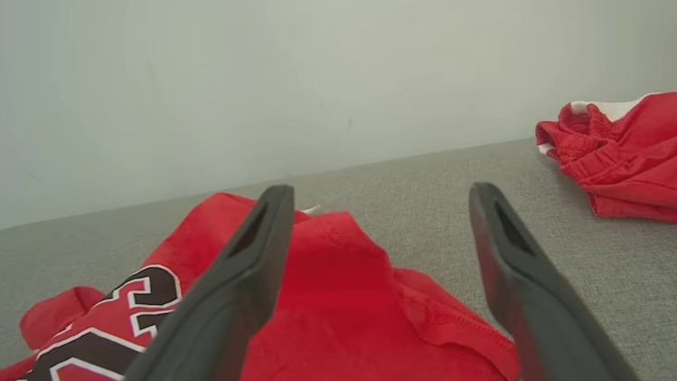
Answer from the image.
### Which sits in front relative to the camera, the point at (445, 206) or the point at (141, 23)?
the point at (445, 206)

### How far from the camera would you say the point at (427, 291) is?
9.5 inches

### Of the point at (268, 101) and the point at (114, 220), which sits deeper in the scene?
the point at (268, 101)

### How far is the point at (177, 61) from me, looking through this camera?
24.7 inches

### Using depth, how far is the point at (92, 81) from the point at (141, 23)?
5.0 inches

